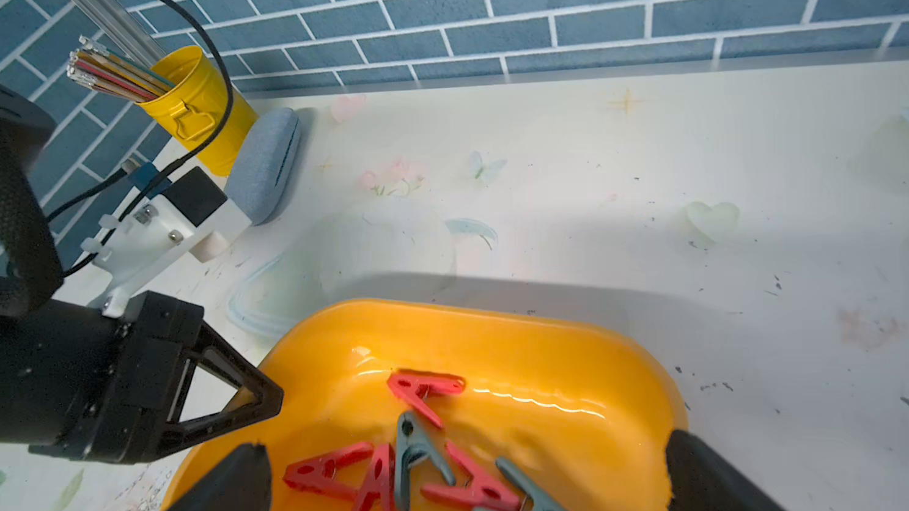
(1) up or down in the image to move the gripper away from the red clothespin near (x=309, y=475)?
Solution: Up
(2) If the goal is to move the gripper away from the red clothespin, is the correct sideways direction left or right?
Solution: Right
